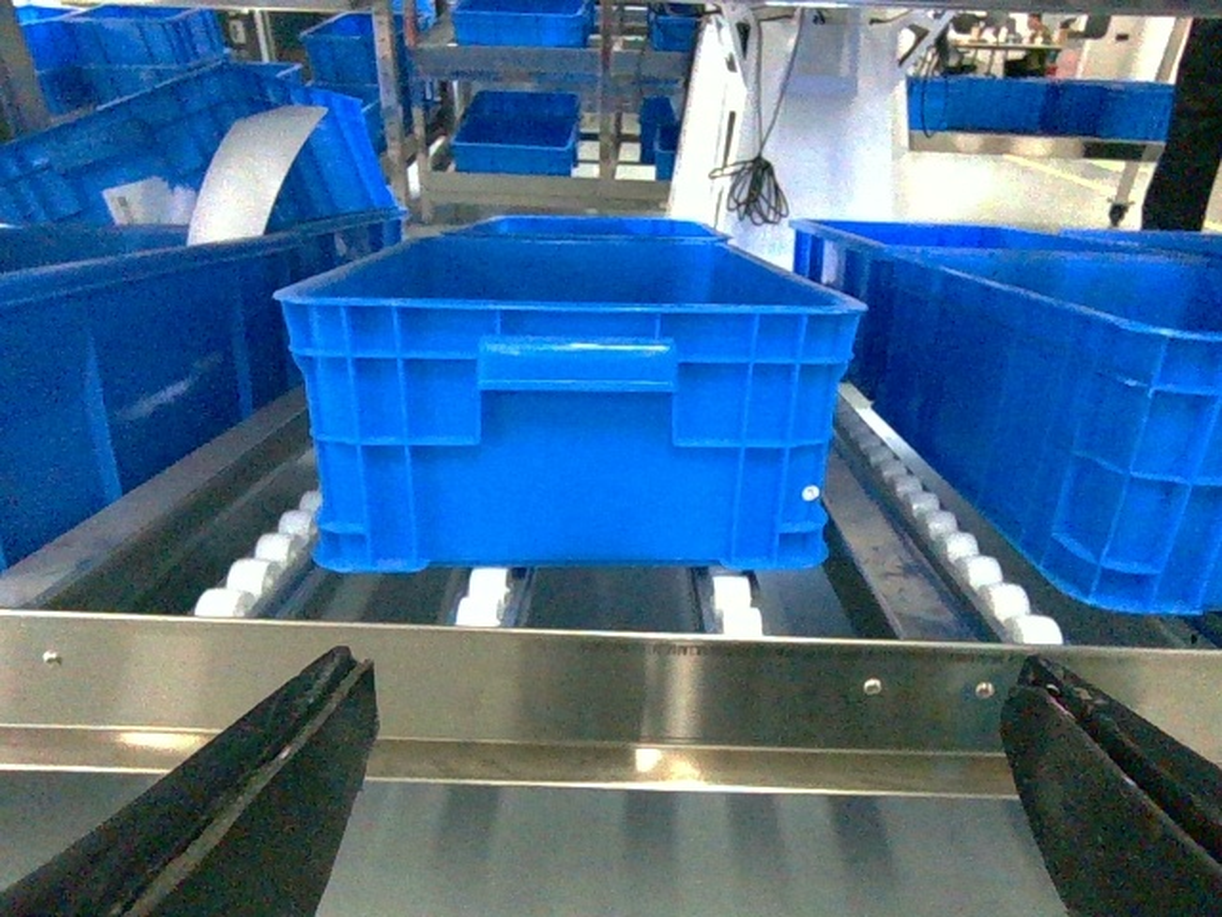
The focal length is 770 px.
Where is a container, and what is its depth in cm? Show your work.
Position in the image: (575, 383)
Endpoints: (310, 403), (835, 400)
Size in pixels = sqrt((835 - 310)**2 + (403 - 400)**2) = 525 px
Real size ~ 29.1 cm
Depth = focal length * real size / size in pixels = 770 * 29.1 / 525 = 42.7 cm
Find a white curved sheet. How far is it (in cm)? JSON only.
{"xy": [251, 161], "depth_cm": 72.4}
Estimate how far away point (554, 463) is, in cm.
44.0
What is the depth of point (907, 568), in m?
0.443
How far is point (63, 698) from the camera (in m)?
0.397
